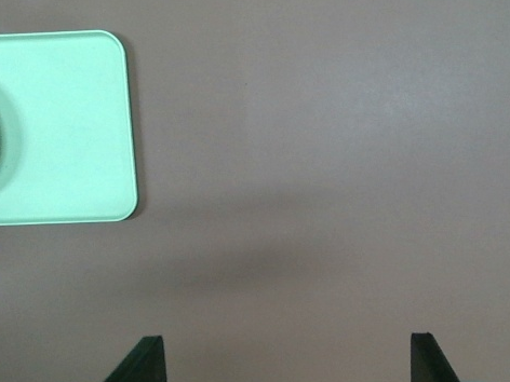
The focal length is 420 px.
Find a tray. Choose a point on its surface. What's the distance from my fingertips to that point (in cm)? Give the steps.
Where the fingertips would meet: at (288, 340), depth ≈ 16.4 cm
Tray: at (55, 86), depth ≈ 58.1 cm
Ahead = object depth − fingertip depth = 58.1 − 16.4 = 41.7 cm
Right of the fingertips ≈ -35.4 cm
Down from the fingertips ≈ -20.2 cm
Total distance = √(ahead² + right² + down²) = √(41.7² + (-35.4)² + (-20.2)²) = 58.3 cm
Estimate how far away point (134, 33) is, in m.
0.574
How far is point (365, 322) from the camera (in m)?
0.611
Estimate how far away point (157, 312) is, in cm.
61.7
